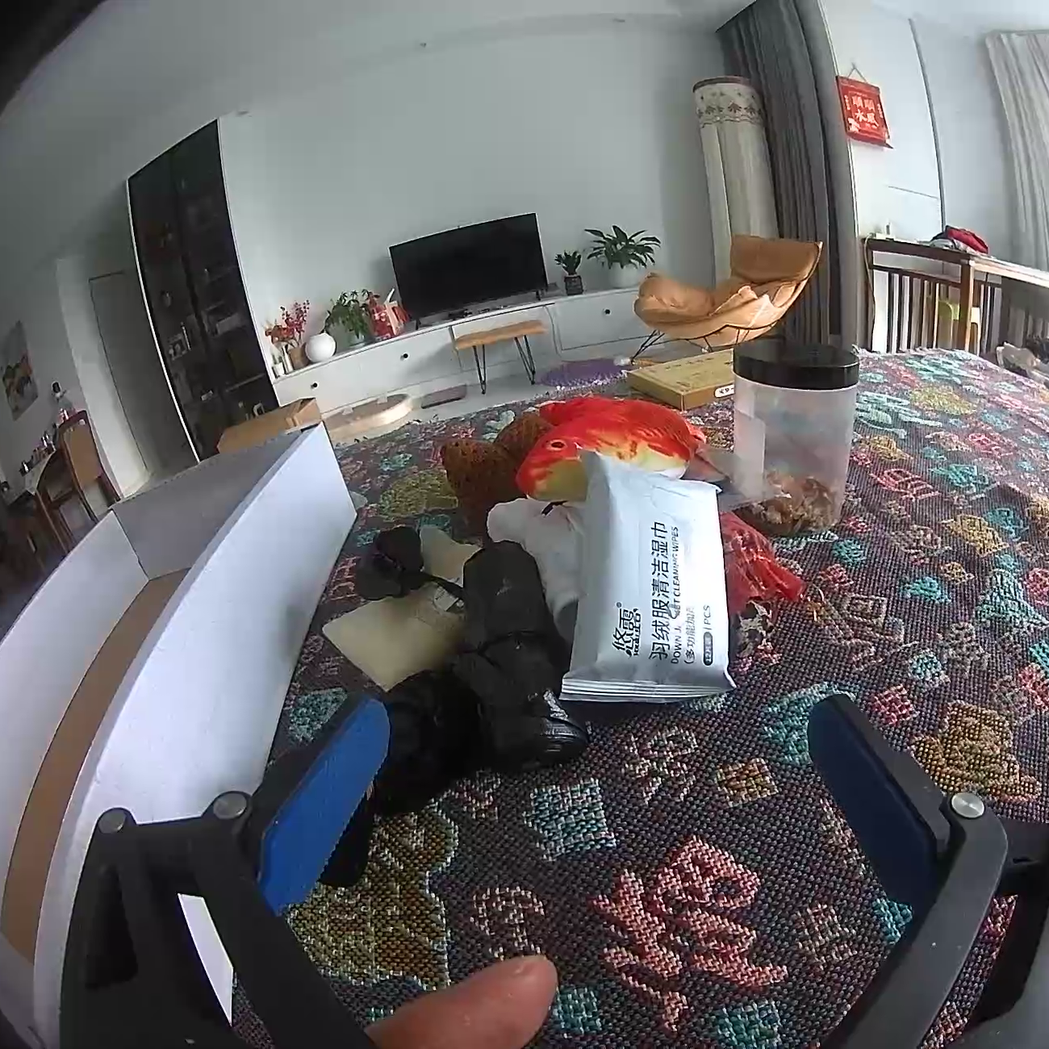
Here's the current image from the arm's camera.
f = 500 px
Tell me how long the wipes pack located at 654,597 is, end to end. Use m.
Maybe 0.107m.
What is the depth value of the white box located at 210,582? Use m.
0.201m.
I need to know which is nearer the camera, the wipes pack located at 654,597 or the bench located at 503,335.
The wipes pack is the nearer one.
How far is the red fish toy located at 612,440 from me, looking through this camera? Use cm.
Its depth is about 27.2cm.
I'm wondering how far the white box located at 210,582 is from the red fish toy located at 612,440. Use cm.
I'd say 23.4cm.
